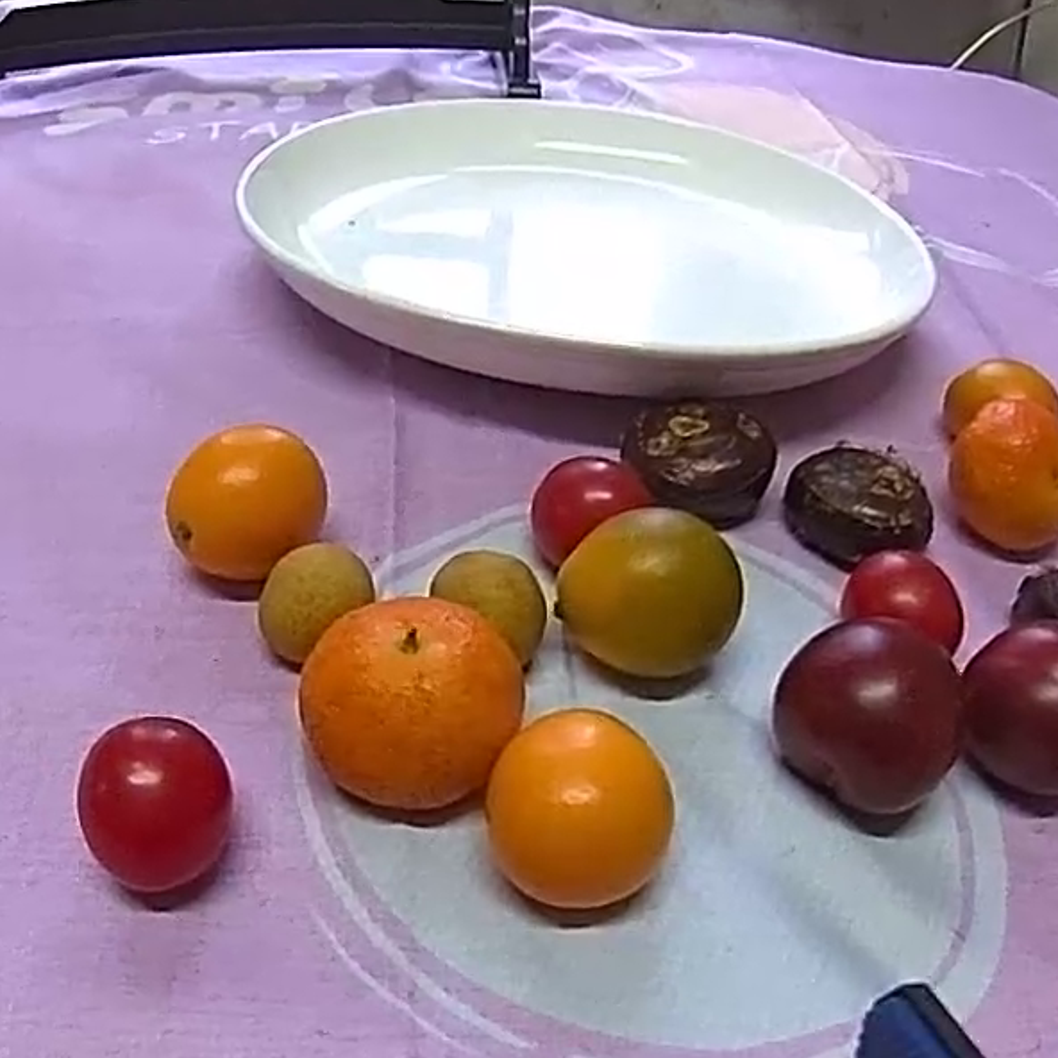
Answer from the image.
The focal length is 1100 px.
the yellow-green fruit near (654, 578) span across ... 39mm
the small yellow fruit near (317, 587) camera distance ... 241mm
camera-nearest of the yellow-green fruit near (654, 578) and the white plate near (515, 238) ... The yellow-green fruit
